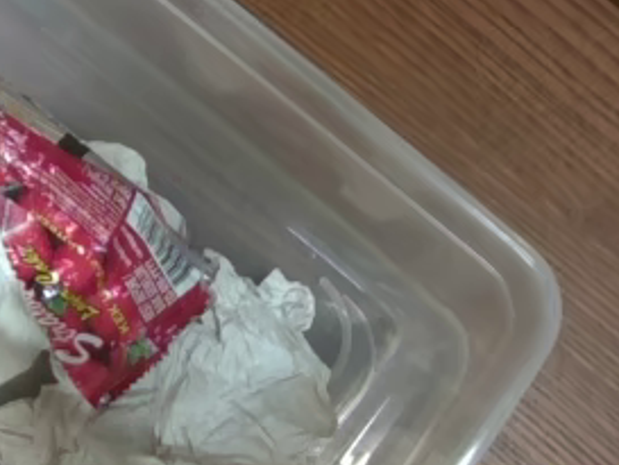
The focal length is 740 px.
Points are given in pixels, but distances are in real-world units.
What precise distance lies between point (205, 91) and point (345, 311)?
101 mm

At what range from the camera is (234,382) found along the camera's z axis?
25.7 cm

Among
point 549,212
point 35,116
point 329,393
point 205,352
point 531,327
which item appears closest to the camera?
point 531,327

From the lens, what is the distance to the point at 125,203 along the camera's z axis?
0.780 feet

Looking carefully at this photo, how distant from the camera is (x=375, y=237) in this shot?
285 mm

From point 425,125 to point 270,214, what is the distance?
0.073m

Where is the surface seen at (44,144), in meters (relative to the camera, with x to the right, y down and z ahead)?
(-0.085, -0.029, 0.230)

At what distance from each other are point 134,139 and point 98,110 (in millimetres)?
19

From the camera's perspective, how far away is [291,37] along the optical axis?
1.020ft

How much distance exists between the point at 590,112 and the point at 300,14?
124 millimetres

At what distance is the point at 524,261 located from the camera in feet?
0.626

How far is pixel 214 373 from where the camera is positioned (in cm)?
25.6

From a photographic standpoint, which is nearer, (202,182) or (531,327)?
(531,327)

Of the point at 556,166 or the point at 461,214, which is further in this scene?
the point at 556,166

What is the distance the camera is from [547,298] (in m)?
0.191

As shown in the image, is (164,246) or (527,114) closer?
(164,246)

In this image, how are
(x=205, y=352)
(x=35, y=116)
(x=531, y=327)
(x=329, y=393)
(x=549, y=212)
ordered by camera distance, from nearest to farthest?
(x=531, y=327) < (x=35, y=116) < (x=205, y=352) < (x=329, y=393) < (x=549, y=212)

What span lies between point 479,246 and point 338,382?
4.13 inches

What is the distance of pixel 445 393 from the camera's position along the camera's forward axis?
0.293 meters

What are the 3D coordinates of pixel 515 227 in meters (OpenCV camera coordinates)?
(0.080, -0.001, 0.310)

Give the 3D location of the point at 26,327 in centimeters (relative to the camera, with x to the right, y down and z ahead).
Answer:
(-10.1, 3.4, 24.9)

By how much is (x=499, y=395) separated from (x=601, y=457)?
13.4cm

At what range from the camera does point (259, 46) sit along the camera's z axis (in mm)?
197
